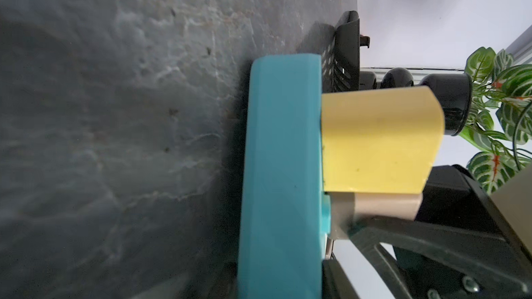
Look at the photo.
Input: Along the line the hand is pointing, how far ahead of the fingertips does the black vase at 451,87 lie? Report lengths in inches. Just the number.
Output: 10.4
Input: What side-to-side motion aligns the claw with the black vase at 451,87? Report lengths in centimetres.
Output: 25.4 right
